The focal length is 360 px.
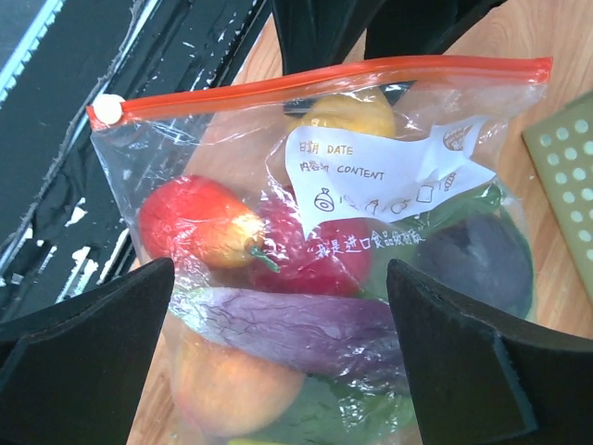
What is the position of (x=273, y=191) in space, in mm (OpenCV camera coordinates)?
(-10, -14, 173)

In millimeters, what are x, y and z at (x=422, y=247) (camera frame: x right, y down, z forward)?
(66, 14, 186)

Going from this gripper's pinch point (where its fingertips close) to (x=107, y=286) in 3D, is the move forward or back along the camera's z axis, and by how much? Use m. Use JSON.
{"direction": "back", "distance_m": 0.042}

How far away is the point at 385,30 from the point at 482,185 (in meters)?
0.099

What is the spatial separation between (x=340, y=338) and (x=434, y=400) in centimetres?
6.4

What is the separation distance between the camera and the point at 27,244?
240mm

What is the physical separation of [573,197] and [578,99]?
0.229 ft

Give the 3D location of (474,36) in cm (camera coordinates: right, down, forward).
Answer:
(14.4, -14.6, 28.4)

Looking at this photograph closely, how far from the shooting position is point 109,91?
0.831ft

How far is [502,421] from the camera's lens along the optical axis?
2.74 inches

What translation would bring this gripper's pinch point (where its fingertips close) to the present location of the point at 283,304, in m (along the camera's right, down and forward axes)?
(0.002, 0.019, 0.018)

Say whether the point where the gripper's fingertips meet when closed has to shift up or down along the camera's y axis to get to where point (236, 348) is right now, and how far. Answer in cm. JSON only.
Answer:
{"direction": "down", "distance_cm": 4.1}

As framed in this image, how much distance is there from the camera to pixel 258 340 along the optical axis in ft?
0.540

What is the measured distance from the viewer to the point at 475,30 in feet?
0.933

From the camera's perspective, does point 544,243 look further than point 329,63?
Yes

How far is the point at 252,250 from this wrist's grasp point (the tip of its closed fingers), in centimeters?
2.5

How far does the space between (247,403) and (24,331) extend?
124mm

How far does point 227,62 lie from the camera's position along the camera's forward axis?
265 mm

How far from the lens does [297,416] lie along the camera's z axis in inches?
6.68

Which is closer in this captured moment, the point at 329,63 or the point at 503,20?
the point at 329,63

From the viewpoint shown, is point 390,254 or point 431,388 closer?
point 431,388

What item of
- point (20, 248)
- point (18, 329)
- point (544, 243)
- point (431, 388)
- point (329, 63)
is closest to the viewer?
point (18, 329)

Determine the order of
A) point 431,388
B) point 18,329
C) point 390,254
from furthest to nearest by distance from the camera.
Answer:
point 390,254 > point 431,388 > point 18,329

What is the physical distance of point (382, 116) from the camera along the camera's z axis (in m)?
0.167

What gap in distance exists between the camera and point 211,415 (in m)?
0.180

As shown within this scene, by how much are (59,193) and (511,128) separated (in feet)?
1.107
